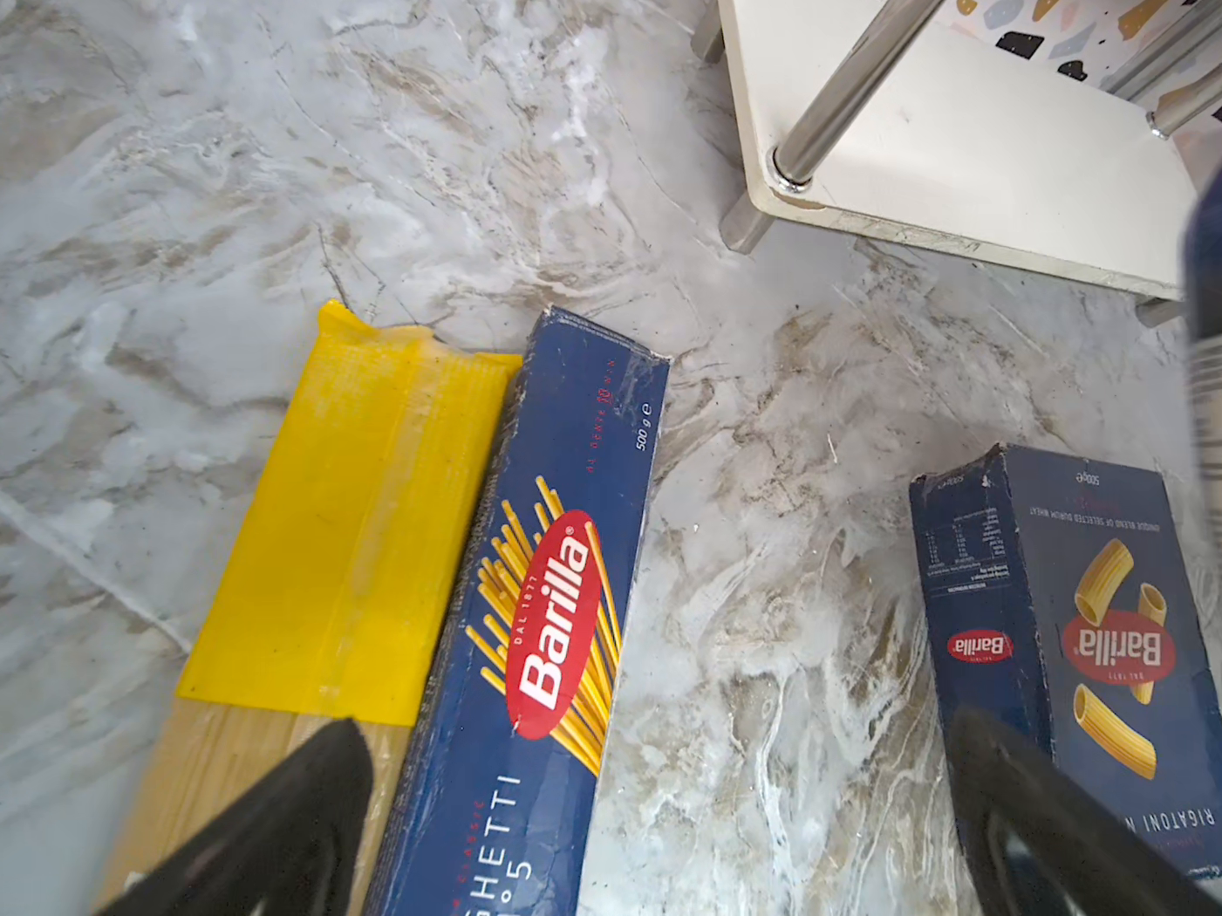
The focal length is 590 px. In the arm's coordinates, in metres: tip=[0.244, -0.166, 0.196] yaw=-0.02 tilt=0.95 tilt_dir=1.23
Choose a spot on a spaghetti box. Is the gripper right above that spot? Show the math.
Spaghetti box: pixel (551, 622)
Where the gripper would land: (505, 715)
Error right in the image ≈ 0.015 m
Error up in the image ≈ 0.031 m
Image right, in the arm's axes = (cos(yaw), sin(yaw)) = (cos(-0.02), sin(-0.02)) = (1.000, -0.020)
Image up, in the arm's axes = (-sin(yaw), cos(yaw)) = (0.020, 1.000)
Move = error right × image right + error up × image up = 0.015 × (1.000, -0.020) + 0.031 × (0.020, 1.000) = (0.016, 0.031) m
New position = tip + move = (0.244, -0.166) + (0.016, 0.031) = (0.260, -0.135) m
Length of the move = √(0.016² + 0.031²) = 0.035 m
Lined up (within 0.02 m)? 0.035 ≥ 0.02, so no
